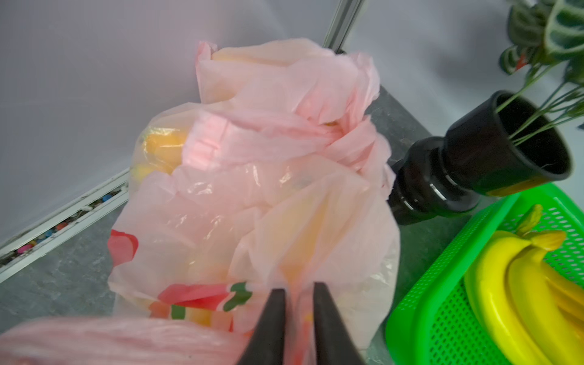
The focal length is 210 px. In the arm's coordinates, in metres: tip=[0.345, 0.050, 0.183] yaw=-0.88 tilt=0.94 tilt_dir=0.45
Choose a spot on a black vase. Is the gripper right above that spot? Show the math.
Black vase: pixel (473, 158)
Spot straight below the gripper: (294, 295)
Error right in the image ≈ 0.193 m
Error up in the image ≈ 0.110 m
Image right, in the arm's axes = (cos(yaw), sin(yaw)) = (cos(-0.88), sin(-0.88)) = (0.637, -0.771)
Image up, in the arm's axes = (-sin(yaw), cos(yaw)) = (0.771, 0.637)
Move = error right × image right + error up × image up = 0.193 × (0.637, -0.771) + 0.110 × (0.771, 0.637) = (0.208, -0.079) m
New position = tip + move = (0.345, 0.050) + (0.208, -0.079) = (0.553, -0.029) m
Distance to move = √(0.208² + (-0.079)²) = 0.222 m
Lined up (within 0.02 m)? 0.222 ≥ 0.02, so no
